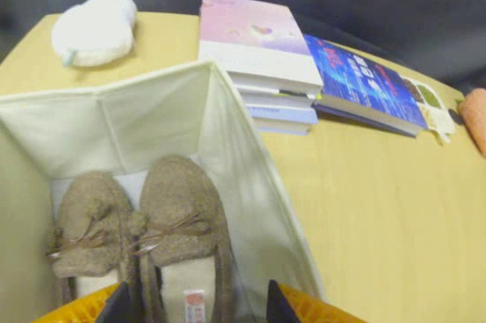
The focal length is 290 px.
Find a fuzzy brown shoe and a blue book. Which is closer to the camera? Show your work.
Fuzzy brown shoe: at (182, 243), depth ≈ 25.8 cm
Blue book: at (367, 95), depth ≈ 39.9 cm
Comparison: 25.8 < 39.9
Closer: fuzzy brown shoe
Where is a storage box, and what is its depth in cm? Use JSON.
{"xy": [48, 134], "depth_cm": 22.9}
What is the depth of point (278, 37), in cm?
38.0
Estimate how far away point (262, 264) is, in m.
0.220
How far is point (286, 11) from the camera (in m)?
0.436
